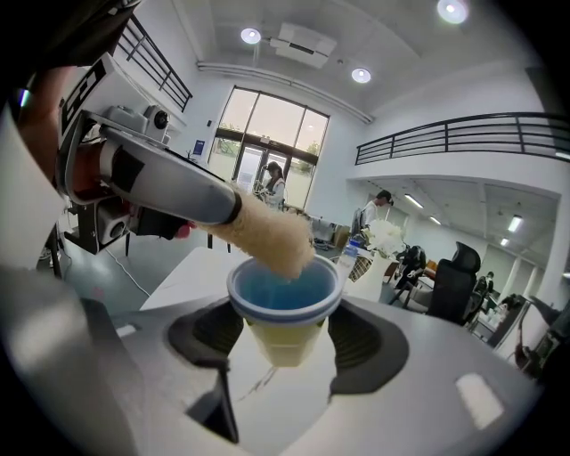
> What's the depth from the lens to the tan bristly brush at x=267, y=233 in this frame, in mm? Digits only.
78
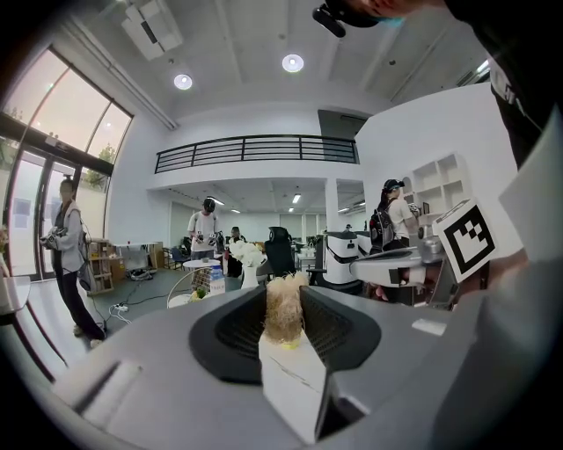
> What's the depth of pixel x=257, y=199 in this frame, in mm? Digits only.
5185
